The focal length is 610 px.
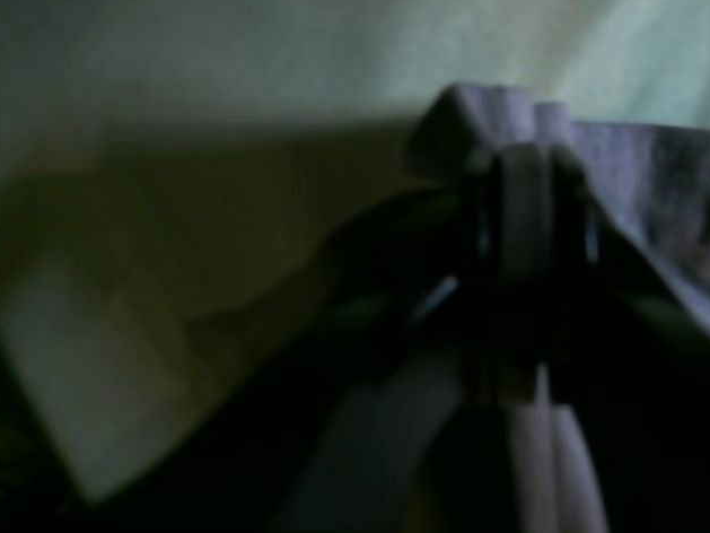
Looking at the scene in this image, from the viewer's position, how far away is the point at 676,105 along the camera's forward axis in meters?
0.227

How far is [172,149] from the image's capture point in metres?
0.183

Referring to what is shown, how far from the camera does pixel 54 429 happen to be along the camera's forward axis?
0.607ft

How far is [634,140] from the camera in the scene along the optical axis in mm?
211

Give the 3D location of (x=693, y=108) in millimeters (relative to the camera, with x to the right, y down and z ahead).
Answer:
(141, -66, 230)

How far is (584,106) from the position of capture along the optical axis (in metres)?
0.215

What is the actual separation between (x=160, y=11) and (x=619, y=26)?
15.8cm

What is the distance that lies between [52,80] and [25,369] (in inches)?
2.88

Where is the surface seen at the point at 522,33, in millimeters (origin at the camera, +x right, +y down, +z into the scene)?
(58, -83, 206)

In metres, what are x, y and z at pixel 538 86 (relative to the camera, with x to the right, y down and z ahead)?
(0.066, -0.065, 0.210)

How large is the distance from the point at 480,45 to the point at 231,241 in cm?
10.2

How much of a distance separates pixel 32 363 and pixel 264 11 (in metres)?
0.111

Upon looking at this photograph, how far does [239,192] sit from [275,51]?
0.042 m

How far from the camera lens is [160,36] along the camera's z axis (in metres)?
0.178

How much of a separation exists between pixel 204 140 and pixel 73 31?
4.0 cm

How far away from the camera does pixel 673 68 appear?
0.738 feet

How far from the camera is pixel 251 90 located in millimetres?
186

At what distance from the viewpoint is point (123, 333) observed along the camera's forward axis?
0.186 meters
